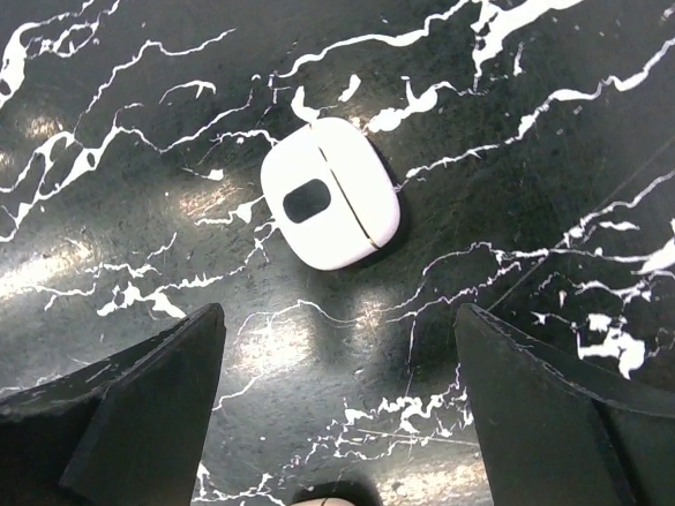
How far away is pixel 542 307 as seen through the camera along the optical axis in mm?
169

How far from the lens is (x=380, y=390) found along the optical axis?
0.612 feet

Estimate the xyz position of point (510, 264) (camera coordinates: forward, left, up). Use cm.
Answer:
(17.0, -6.6, -0.4)

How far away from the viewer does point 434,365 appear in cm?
18.0

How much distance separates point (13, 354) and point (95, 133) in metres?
0.124

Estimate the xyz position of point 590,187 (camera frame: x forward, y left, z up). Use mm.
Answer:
(162, -91, 24)

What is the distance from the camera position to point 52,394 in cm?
7.7

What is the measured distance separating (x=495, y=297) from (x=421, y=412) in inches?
2.18

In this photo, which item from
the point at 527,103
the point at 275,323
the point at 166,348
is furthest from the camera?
the point at 275,323

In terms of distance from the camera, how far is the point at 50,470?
6.2 cm

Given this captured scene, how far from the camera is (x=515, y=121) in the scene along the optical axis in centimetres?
16.6

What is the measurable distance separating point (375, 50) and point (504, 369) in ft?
0.433

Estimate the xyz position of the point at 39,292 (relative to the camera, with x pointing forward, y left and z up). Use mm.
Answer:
(226, 149, -20)

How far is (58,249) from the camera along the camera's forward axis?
8.71 inches

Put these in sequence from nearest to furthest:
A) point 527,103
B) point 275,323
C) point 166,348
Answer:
point 166,348 < point 527,103 < point 275,323

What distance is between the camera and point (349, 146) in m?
0.162

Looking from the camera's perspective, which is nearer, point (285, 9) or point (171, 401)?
point (171, 401)

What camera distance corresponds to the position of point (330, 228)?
16.2cm

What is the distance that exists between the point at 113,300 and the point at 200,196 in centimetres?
6.8

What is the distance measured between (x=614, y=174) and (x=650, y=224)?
0.070 ft

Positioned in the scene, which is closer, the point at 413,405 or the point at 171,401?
the point at 171,401

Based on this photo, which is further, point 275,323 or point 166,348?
point 275,323

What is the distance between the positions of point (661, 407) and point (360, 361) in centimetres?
13.3
